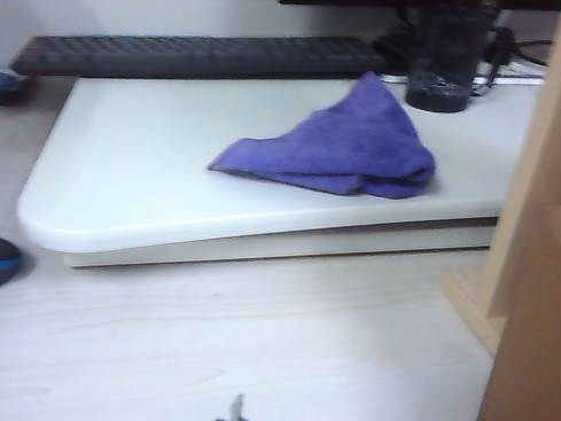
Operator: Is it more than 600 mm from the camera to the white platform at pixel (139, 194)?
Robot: Nope
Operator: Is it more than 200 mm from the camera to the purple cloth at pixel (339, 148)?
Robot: Yep
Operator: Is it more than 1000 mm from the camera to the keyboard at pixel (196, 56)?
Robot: Nope
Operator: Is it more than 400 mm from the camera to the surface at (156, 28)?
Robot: Yep
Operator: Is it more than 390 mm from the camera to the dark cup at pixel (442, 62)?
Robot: Yep
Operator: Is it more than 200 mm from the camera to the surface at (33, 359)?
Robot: Yep
